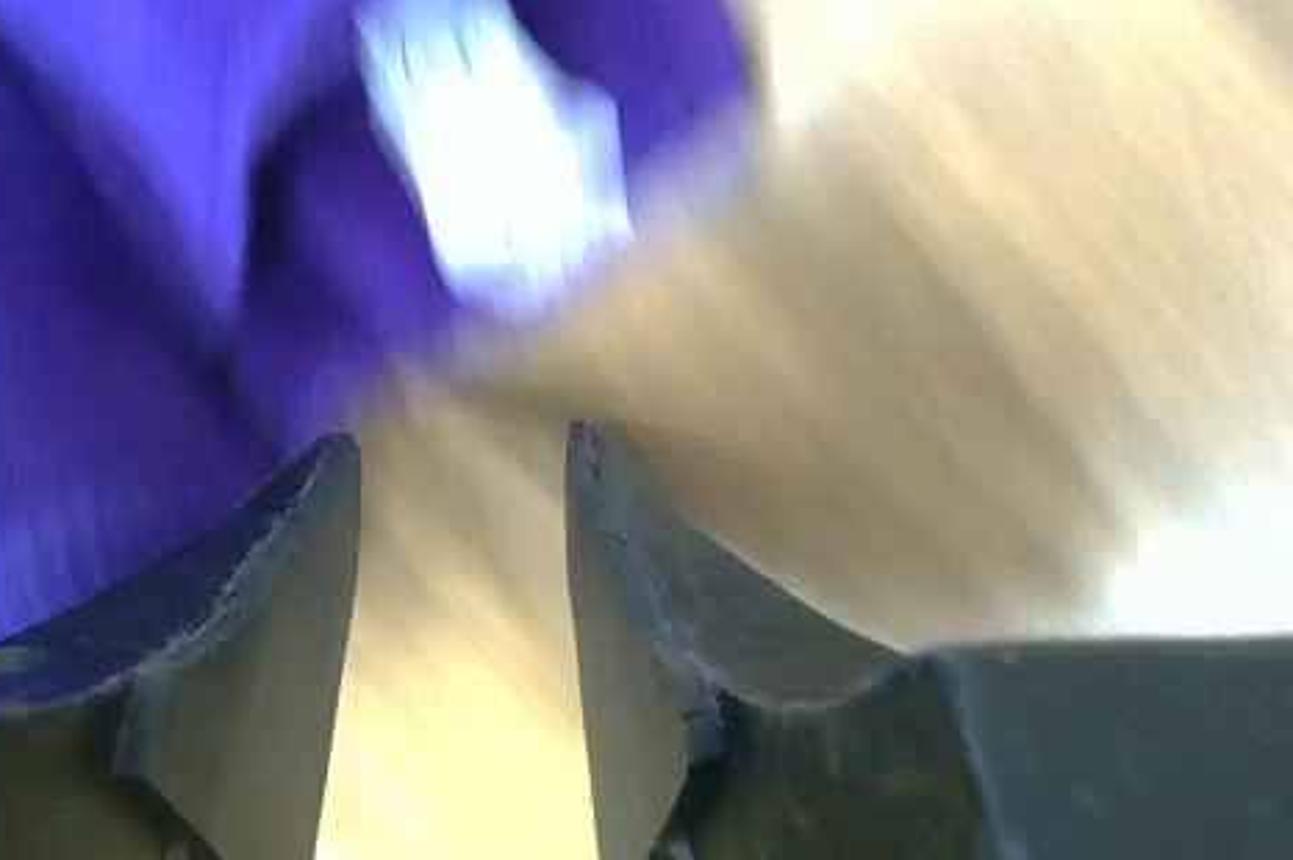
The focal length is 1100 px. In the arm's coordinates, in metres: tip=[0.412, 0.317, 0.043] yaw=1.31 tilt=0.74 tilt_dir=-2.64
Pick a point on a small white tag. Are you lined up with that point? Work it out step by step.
Small white tag: pixel (503, 148)
Spot straight below the gripper: (501, 428)
Offset right in the picture ~ 0.009 m
Offset up in the picture ~ 0.044 m
Picture right, in the arm's axes = (cos(yaw), sin(yaw)) = (cos(1.31), sin(1.31)) = (0.258, 0.966)
Picture up, in the arm's axes = (-sin(yaw), cos(yaw)) = (-0.966, 0.258)
Move = offset right * picture right + offset up * picture up = 0.009 * (0.258, 0.966) + 0.044 * (-0.966, 0.258) = (-0.040, 0.020) m
Goal = tip + move = (0.412, 0.317) + (-0.040, 0.020) = (0.372, 0.337) m
Distance to move = sqrt((-0.040)**2 + 0.020**2) = 0.045 m
Lined up (within 0.02 m)? 0.045 >= 0.02, so no
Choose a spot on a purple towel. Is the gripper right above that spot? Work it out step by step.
Purple towel: pixel (109, 259)
Spot straight below the gripper: (501, 428)
Offset right in the picture ~ -0.053 m
Offset up in the picture ~ 0.023 m
Picture right, in the arm's axes = (cos(yaw), sin(yaw)) = (cos(1.31), sin(1.31)) = (0.258, 0.966)
Picture up, in the arm's axes = (-sin(yaw), cos(yaw)) = (-0.966, 0.258)
Move = offset right * picture right + offset up * picture up = -0.053 * (0.258, 0.966) + 0.023 * (-0.966, 0.258) = (-0.036, -0.045) m
Goal = tip + move = (0.412, 0.317) + (-0.036, -0.045) = (0.376, 0.272) m
Distance to move = sqrt((-0.036)**2 + (-0.045)**2) = 0.058 m
Lined up (within 0.02 m)? 0.058 >= 0.02, so no
